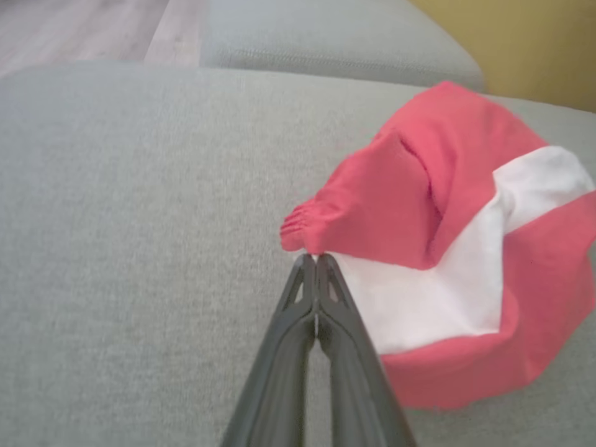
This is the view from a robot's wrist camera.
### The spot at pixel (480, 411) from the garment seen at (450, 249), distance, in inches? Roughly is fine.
Somewhere around 4 inches.

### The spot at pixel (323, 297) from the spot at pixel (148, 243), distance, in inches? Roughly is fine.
Somewhere around 5 inches.

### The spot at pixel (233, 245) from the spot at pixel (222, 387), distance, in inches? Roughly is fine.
Somewhere around 3 inches.

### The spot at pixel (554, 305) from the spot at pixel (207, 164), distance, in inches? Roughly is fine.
Somewhere around 9 inches.

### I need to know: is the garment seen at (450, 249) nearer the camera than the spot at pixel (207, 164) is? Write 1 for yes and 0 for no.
1

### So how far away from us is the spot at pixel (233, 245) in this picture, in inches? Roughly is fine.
Its depth is about 7 inches.

